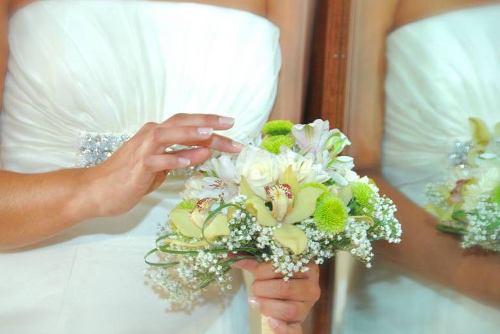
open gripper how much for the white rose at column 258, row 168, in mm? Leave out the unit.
42

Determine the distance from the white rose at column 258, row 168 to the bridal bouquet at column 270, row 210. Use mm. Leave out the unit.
43

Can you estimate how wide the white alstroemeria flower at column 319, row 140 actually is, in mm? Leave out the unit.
57

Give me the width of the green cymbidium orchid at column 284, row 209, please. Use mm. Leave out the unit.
88

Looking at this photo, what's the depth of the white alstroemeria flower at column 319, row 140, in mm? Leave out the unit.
875

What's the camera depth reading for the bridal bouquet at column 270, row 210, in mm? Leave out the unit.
821

